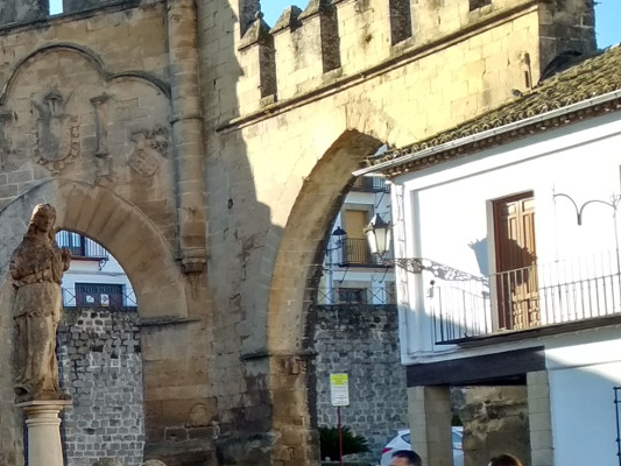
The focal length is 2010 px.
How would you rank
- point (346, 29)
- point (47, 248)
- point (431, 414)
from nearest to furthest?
point (47, 248), point (431, 414), point (346, 29)

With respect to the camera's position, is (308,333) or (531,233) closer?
(531,233)

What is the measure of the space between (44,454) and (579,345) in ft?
15.9

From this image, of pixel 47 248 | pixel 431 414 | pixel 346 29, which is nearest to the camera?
pixel 47 248

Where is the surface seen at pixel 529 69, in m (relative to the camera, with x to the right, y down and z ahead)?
(2.19, -1.64, 20.12)

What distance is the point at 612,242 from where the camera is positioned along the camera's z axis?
1750 cm

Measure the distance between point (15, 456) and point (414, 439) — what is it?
8.32 m

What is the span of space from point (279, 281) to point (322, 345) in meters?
12.7

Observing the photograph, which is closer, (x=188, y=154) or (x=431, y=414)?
(x=431, y=414)

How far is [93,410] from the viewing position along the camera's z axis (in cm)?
3543

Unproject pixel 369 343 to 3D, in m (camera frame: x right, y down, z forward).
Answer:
(1.10, 2.05, 37.36)

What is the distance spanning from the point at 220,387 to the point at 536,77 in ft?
23.0

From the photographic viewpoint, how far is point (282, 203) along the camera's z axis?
24091 mm

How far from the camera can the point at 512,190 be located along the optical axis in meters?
18.8

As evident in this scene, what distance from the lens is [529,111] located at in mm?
18326

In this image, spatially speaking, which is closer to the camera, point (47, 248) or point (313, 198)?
point (47, 248)

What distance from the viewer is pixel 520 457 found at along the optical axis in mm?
20459

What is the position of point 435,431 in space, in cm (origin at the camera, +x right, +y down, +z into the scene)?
(122, 194, 1968)

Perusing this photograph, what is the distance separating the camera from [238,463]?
80.8ft

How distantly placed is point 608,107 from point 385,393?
20112 millimetres

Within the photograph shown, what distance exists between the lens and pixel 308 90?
23641mm

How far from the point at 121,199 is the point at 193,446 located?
10.9ft

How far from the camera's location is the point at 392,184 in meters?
20.5
